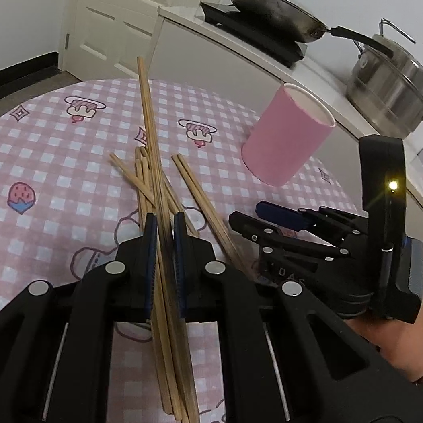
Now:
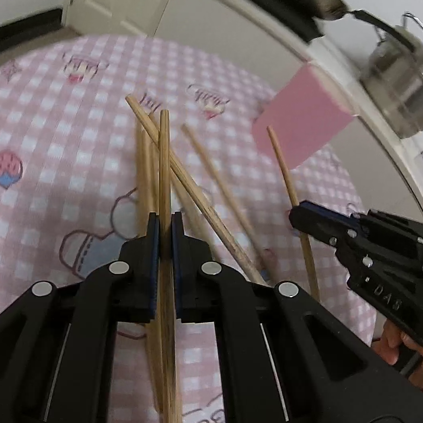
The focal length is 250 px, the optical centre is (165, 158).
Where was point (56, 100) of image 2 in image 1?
[61, 139]
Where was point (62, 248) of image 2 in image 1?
[73, 263]
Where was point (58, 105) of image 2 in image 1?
[64, 143]
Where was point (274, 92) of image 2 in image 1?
[258, 117]
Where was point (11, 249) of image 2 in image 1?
[27, 265]
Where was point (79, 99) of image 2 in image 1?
[82, 136]
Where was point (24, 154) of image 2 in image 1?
[36, 184]
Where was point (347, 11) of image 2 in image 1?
[325, 29]
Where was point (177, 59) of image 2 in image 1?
[167, 97]
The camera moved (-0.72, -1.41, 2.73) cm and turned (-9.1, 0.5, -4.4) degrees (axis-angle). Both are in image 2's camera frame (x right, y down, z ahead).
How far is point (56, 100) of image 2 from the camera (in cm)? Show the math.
Same point in image 1: (61, 139)
Lens distortion: too large to triangulate
Estimated depth ≈ 21.3 cm
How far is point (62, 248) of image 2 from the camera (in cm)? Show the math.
Same point in image 1: (73, 263)
Lens distortion: too large to triangulate
Estimated depth ≈ 15.0 cm
